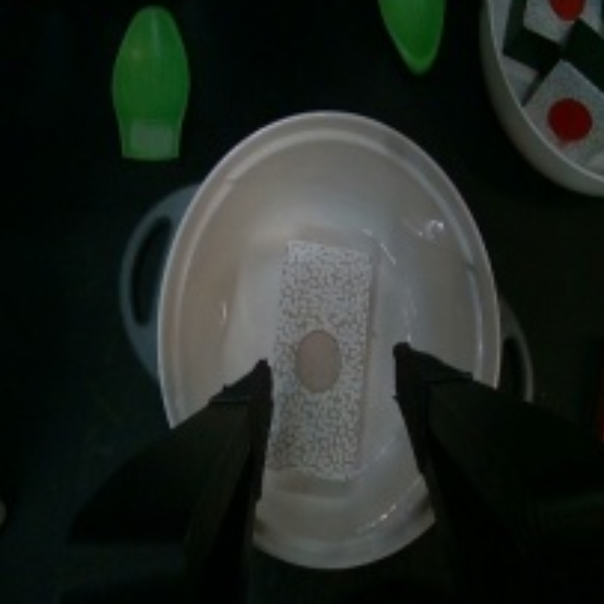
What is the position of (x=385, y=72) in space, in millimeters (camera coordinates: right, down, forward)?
(44, -91, 245)

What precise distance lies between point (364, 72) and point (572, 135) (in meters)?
0.111

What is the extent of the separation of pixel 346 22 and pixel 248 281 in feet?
0.389

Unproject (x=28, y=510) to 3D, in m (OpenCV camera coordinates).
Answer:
(-0.125, 0.071, 0.218)

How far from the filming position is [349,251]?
0.709 feet

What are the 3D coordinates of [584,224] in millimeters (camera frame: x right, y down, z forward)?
(151, -31, 241)

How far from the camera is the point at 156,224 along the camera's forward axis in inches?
9.02

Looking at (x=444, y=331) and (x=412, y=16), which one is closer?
(x=444, y=331)

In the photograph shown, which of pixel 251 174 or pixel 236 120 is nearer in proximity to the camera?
pixel 251 174

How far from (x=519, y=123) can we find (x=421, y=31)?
0.063 metres

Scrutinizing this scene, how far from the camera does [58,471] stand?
0.220 meters

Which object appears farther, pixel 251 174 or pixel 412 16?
pixel 412 16

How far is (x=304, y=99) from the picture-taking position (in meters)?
0.242

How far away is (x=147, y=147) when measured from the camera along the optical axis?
0.763 feet

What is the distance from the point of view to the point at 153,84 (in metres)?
0.231

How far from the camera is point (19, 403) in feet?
0.730

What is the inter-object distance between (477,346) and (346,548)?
74mm

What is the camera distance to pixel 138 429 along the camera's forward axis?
0.730ft

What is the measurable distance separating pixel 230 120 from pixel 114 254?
76 mm

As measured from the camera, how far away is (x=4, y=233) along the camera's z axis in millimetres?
230
